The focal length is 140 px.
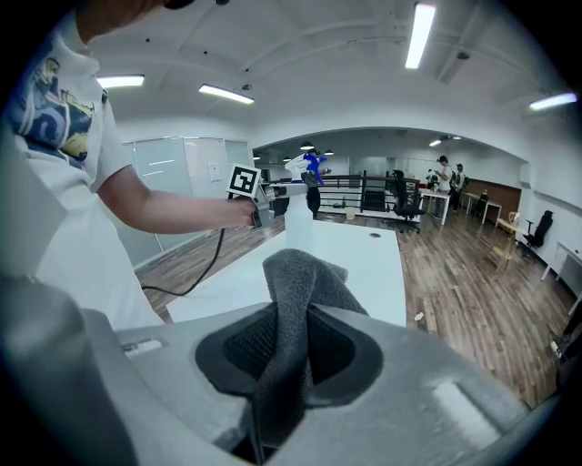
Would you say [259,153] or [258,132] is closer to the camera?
[258,132]

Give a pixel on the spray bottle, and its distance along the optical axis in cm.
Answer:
(303, 197), 35.6 cm

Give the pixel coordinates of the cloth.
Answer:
(297, 296)

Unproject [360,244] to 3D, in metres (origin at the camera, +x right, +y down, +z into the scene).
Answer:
(0.312, 0.047, 0.600)

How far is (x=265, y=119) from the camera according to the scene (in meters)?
3.273

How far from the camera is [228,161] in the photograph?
3260 mm

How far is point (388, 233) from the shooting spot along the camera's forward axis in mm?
662

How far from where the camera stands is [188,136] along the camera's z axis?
2.234 metres

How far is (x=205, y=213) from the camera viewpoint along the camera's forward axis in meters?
0.275

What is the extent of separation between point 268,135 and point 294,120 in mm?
890

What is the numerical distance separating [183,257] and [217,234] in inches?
39.36

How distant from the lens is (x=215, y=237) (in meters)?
2.865

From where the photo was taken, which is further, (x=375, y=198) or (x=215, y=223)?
(x=375, y=198)

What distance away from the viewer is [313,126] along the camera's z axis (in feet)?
9.425

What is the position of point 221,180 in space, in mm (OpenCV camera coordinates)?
(-1855, -1386, 3196)

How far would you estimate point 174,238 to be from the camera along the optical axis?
239.1 cm

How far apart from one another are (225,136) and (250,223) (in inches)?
160.93

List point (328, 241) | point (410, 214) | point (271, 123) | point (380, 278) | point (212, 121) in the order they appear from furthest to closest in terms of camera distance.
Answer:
point (271, 123)
point (212, 121)
point (410, 214)
point (328, 241)
point (380, 278)

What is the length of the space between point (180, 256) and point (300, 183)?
112.28 inches
